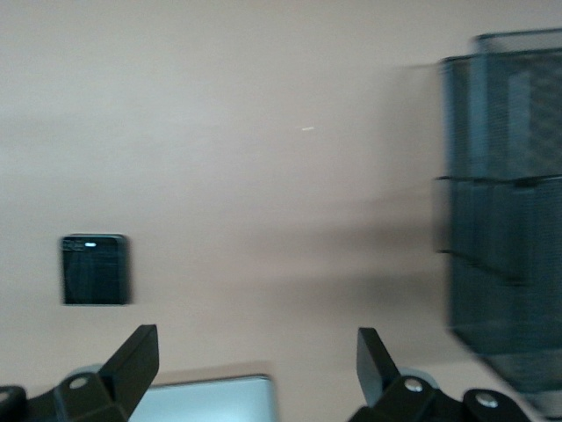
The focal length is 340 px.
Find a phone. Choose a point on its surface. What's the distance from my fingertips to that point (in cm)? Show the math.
Where the fingertips would meet: pixel (260, 336), depth ≈ 16.4 cm
Phone: pixel (94, 258), depth ≈ 39.4 cm
Forward = object depth - fingertip depth = 39.4 - 16.4 = 23.0 cm
Right of the fingertips ≈ -21.0 cm
Down from the fingertips ≈ -0.5 cm
Total distance = √(forward² + right² + down²) = √(23.0² + (-21.0)² + (-0.5)²) = 31.1 cm
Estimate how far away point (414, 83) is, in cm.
39.0
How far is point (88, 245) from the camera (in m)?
0.393
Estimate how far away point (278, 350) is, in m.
0.420
